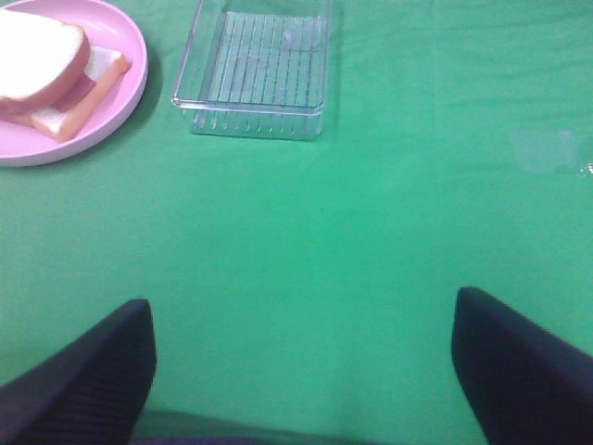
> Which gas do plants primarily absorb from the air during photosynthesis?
Carbon dioxide.
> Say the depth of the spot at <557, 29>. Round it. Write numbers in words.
fifty-one centimetres
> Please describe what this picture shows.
The picture shows a green surface with a pink plate holding what appears to be a sandwich, a wire rack or basket near the top, and two dark gripper fingers at the lower edge.
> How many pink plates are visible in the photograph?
One pink plate.
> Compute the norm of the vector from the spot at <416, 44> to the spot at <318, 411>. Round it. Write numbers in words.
thirty-seven centimetres
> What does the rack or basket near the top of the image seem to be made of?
It seems to be made of metal wire.
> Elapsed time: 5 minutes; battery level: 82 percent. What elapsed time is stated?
5 minutes.
